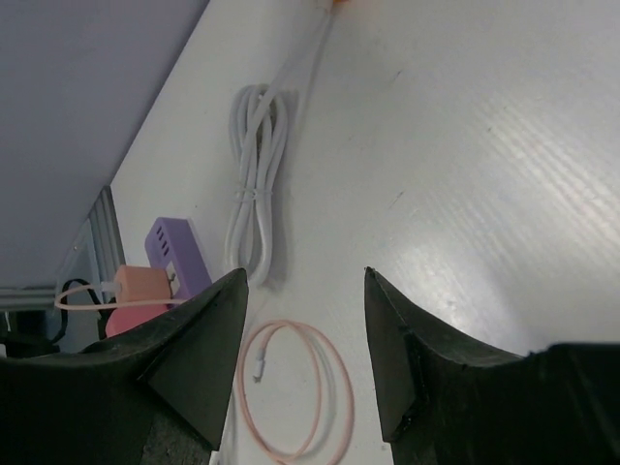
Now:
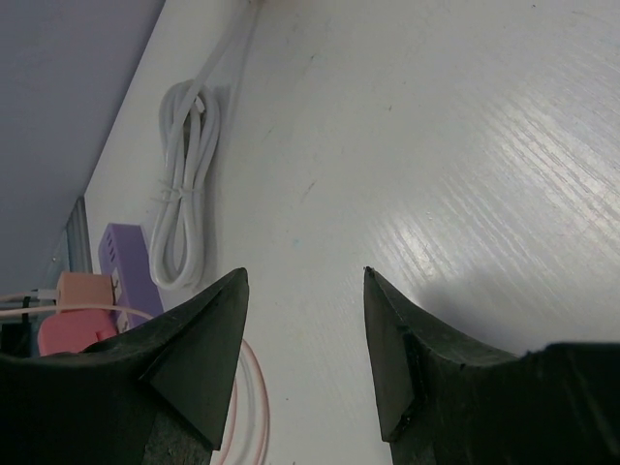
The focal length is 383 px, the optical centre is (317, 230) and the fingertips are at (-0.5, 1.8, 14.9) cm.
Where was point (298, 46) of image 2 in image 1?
[382, 60]
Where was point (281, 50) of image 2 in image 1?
[361, 61]
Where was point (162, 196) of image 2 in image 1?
[235, 195]
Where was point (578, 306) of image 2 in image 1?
out of view
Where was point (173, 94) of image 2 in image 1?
[246, 98]
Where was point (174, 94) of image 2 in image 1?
[247, 98]
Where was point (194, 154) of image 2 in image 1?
[266, 156]
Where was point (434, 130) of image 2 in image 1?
[537, 153]
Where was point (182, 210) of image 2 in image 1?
[255, 210]
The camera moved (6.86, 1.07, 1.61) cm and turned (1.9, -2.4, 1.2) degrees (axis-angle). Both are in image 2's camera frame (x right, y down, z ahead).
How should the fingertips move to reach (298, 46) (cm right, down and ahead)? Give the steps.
Match in image 1: (382, 60)
Lens distortion: small
With the camera's turn undone = (382, 60) rotated by (-1.9, 2.4, -1.2) degrees = (394, 72)
Shift in x = 394 − 298 = 96 px
Pixels from centre = 394 − 317 = 77 px
Depth = (focal length × move right − pixels from centre × move ahead) ÷ shift = (383 × 6.86 − 77 × 1.61) ÷ 96 = (2627.38 − 123.97) ÷ 96 = 2503.41 ÷ 96 = 26.1 cm
Right of the camera = (x − centre x) × depth ÷ focal length = (298 − 317) × 26.1 ÷ 383 = -1.3 cm
Down from the camera = (y − centre y) × depth ÷ focal length = (46 − 230) × 26.1 ÷ 383 = -12.5 cm
Offset = (right, down, depth) − fingertips = (-1.3, -12.5, 26.1) − (-0.5, 1.8, 14.9) = (-0.8, -14.3, 11.2) cm
If I closed now, would that point be between the fingertips? no
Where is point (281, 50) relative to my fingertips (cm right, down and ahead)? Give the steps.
Match in image 1: (361, 61)
Lens distortion: small
With the camera's turn undone = (361, 61) rotated by (-1.9, 2.4, -1.2) degrees = (373, 74)
Shift in x = 373 − 281 = 92 px
Pixels from centre = 373 − 317 = 56 px
Depth = (focal length × move right − pixels from centre × move ahead) ÷ shift = (383 × 6.86 − 56 × 1.61) ÷ 92 = (2627.38 − 90.16) ÷ 92 = 2537.22 ÷ 92 = 27.6 cm
Right of the camera = (x − centre x) × depth ÷ focal length = (281 − 317) × 27.6 ÷ 383 = -2.6 cm
Down from the camera = (y − centre y) × depth ÷ focal length = (50 − 230) × 27.6 ÷ 383 = -13.0 cm
Offset = (right, down, depth) − fingertips = (-2.6, -13.0, 27.6) − (-0.5, 1.8, 14.9) = (-2.1, -14.8, 12.7) cm
If I closed now, would that point be between the fingertips? no
